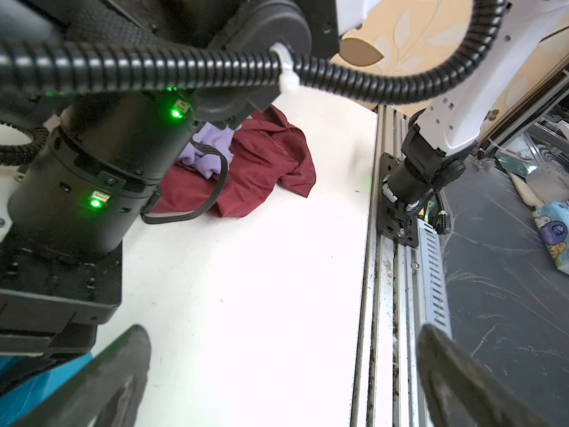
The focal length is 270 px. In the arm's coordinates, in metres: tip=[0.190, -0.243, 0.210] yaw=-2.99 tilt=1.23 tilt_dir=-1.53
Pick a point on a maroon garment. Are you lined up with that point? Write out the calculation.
Maroon garment: pixel (273, 158)
Going straight down, the gripper lands at: (213, 410)
Offset right in the image ≈ 0.038 m
Offset up in the image ≈ 0.275 m
Image right, in the arm's axes = (cos(yaw), sin(yaw)) = (cos(-2.99), sin(-2.99)) = (-0.989, -0.151)
Image up, in the arm's axes = (-sin(yaw), cos(yaw)) = (0.151, -0.989)
Move = offset right × image right + offset up × image up = 0.038 × (-0.989, -0.151) + 0.275 × (0.151, -0.989) = (0.004, -0.278) m
Goal = tip + move = (0.190, -0.243) + (0.004, -0.278) = (0.194, -0.521) m
Distance to move = √(0.004² + (-0.278)²) = 0.278 m
Lined up (within 0.02 m)? 0.278 ≥ 0.02, so no
